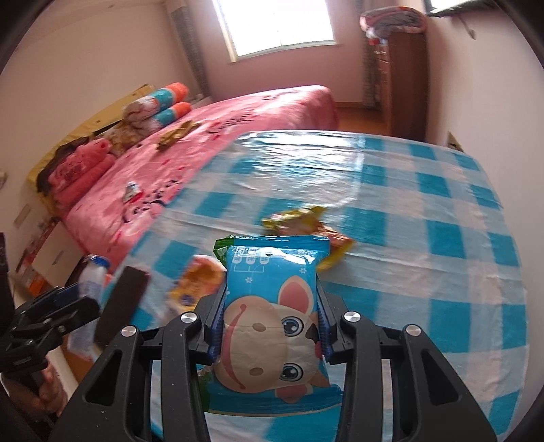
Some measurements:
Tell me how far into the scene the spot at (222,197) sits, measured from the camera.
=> That's 0.34 metres.
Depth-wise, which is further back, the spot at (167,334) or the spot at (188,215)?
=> Probably the spot at (188,215).
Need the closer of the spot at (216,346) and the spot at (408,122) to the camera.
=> The closer one is the spot at (216,346).
